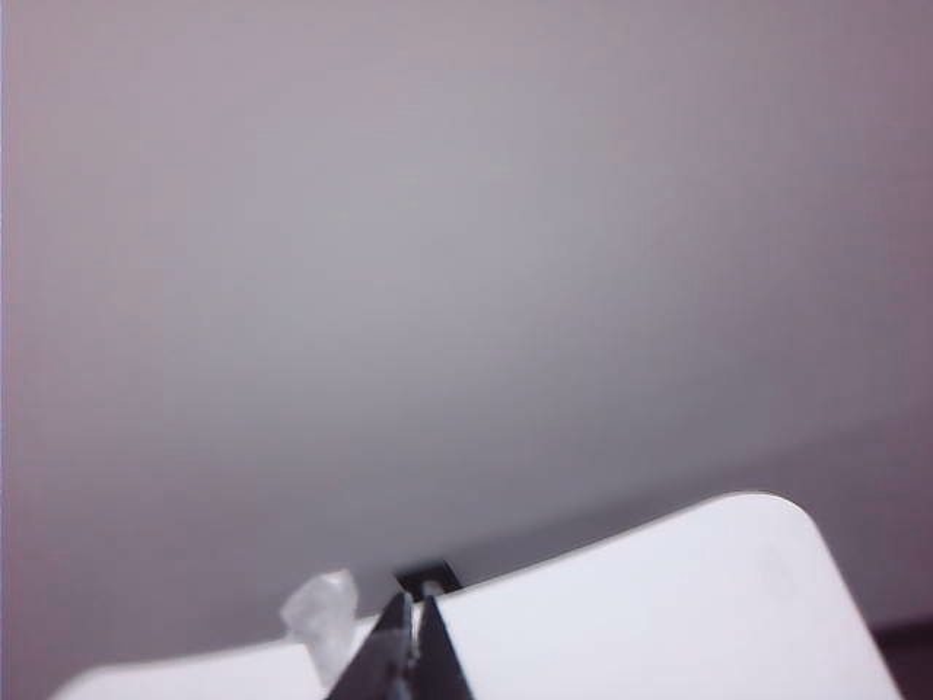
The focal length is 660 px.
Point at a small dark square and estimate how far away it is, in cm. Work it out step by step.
Location: (429, 575)
Edges: (401, 587), (452, 572)
Size in the image = √((452 - 401)² + (587 - 572)²) = 53 px
Actual size ≈ 8.3 cm
Depth = focal length · actual size / size in the image = 660 · 8.3 / 53 = 103.4 cm
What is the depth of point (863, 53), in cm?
60.3
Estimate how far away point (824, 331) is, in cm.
72.7
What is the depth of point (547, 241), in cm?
70.9
